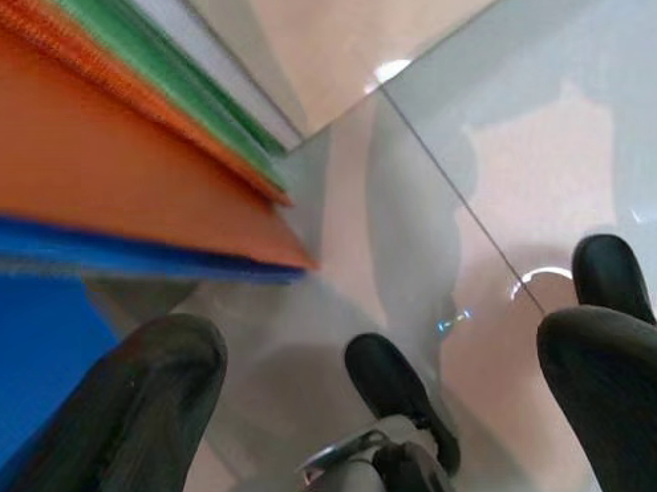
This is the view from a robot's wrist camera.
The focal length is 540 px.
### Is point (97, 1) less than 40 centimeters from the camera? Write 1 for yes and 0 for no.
1

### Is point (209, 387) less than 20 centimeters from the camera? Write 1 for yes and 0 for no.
1

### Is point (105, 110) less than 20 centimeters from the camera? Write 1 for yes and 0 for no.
0

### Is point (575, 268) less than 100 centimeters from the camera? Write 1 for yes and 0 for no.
1

